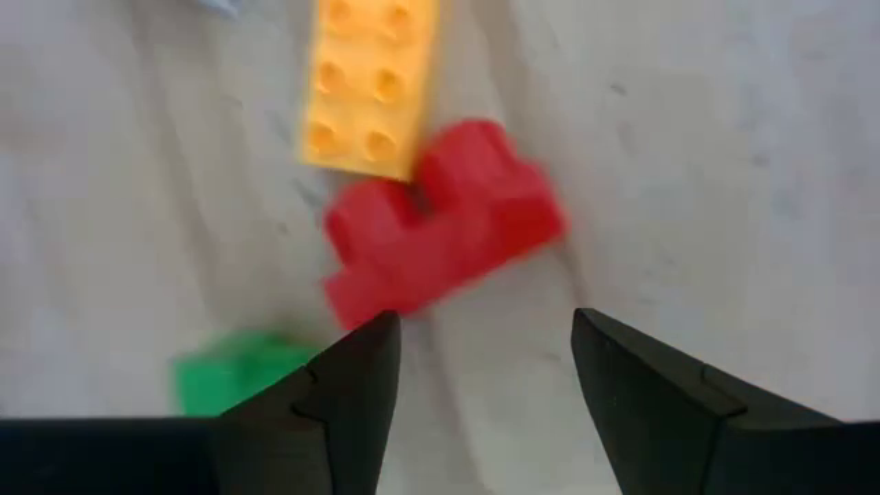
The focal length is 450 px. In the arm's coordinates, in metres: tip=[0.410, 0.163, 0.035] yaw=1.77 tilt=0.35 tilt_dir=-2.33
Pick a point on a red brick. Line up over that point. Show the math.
Red brick: pixel (440, 220)
Where the gripper would land: (496, 303)
Gap right in the image ≈ -0.013 m
Gap up in the image ≈ 0.026 m
Image right, in the arm's axes = (cos(yaw), sin(yaw)) = (cos(1.77), sin(1.77)) = (-0.198, 0.980)
Image up, in the arm's axes = (-sin(yaw), cos(yaw)) = (-0.980, -0.198)
Move = gap right * image right + gap up * image up = -0.013 * (-0.198, 0.980) + 0.026 * (-0.980, -0.198) = (-0.023, -0.018) m
New position = tip + move = (0.410, 0.163) + (-0.023, -0.018) = (0.387, 0.145) m
Length of the move = sqrt((-0.023)^2 + (-0.018)^2) = 0.029 m
Lined up already (within 0.02 m)? 0.029 >= 0.02, so no
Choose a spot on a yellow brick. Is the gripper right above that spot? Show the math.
Yellow brick: pixel (369, 84)
Where the gripper would land: (496, 303)
Gap right in the image ≈ -0.031 m
Gap up in the image ≈ 0.061 m
Image right, in the arm's axes = (cos(yaw), sin(yaw)) = (cos(1.77), sin(1.77)) = (-0.198, 0.980)
Image up, in the arm's axes = (-sin(yaw), cos(yaw)) = (-0.980, -0.198)
Move = gap right * image right + gap up * image up = -0.031 * (-0.198, 0.980) + 0.061 * (-0.980, -0.198) = (-0.054, -0.042) m
New position = tip + move = (0.410, 0.163) + (-0.054, -0.042) = (0.356, 0.121) m
Length of the move = sqrt((-0.054)^2 + (-0.042)^2) = 0.068 m
Lined up (within 0.02 m)? 0.068 >= 0.02, so no
